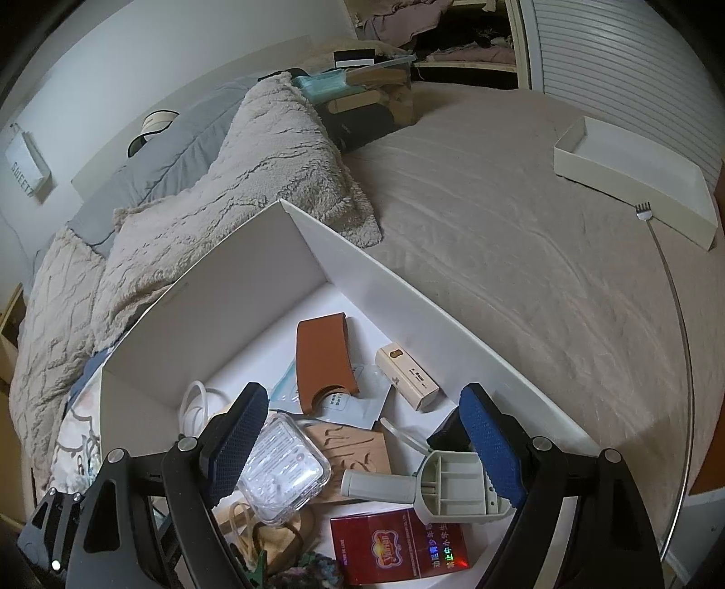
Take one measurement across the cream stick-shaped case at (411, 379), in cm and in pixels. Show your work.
Physical span ≈ 5.8 cm
Opposite edges: (383, 347), (431, 403)
Apparent span = √((431 - 383)² + (403 - 347)²) = 74 px
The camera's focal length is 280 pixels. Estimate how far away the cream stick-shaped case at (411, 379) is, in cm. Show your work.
Depth = focal length × physical span / apparent span = 280 × 5.8 / 74 = 21.9 cm
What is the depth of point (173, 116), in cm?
59.6
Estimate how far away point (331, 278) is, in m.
0.29
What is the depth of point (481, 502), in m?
0.13
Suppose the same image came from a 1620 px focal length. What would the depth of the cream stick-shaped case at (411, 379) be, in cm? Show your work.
Depth = focal length × physical span / apparent span = 1620 × 5.8 / 74 = 127.0 cm
